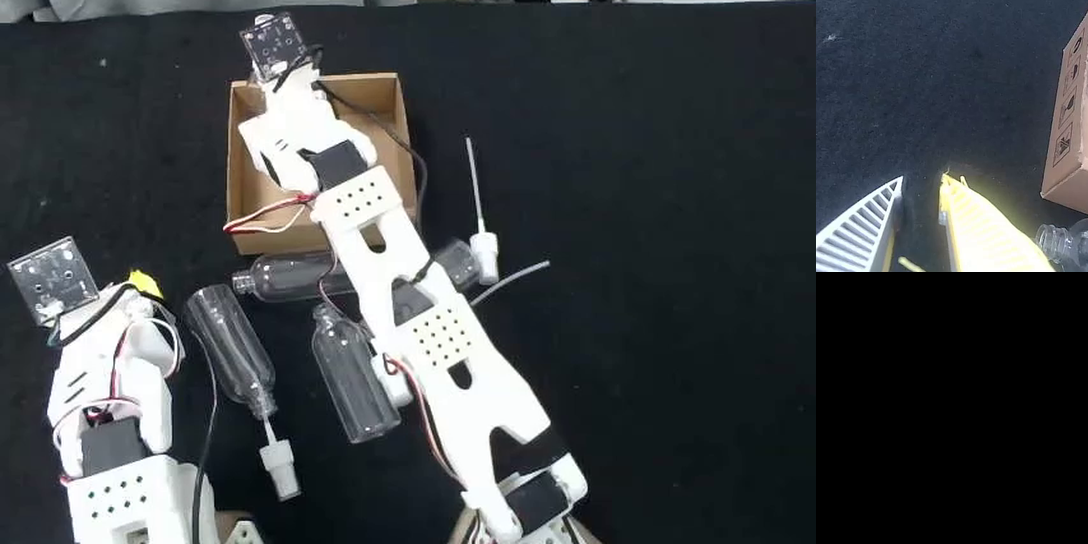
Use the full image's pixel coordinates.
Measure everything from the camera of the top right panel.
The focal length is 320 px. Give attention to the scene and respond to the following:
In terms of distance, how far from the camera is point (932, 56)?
27.0 cm

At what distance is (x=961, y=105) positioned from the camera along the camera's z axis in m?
0.248

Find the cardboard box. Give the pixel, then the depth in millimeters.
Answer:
(1077, 131), 199 millimeters

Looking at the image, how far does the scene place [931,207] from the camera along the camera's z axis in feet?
0.663

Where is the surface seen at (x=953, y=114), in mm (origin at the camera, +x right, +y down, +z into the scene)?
(1, -16, 243)

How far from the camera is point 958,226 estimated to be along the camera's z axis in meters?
0.106

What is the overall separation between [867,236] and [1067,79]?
206 millimetres

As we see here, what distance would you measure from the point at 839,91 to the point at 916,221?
0.364 ft

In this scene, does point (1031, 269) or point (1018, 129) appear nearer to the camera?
point (1031, 269)

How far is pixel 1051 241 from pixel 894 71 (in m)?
0.166

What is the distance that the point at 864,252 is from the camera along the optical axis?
9.5cm

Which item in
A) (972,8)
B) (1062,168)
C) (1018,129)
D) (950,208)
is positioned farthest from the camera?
(972,8)

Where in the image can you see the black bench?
(827, 80)

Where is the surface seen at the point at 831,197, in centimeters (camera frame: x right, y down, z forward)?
(-7.3, 3.8, 19.5)

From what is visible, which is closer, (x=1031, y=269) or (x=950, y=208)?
(x=1031, y=269)

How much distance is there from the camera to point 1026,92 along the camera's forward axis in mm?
266

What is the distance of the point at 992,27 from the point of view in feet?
0.990

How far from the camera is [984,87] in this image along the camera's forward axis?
10.30 inches

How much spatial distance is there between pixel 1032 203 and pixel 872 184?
105mm
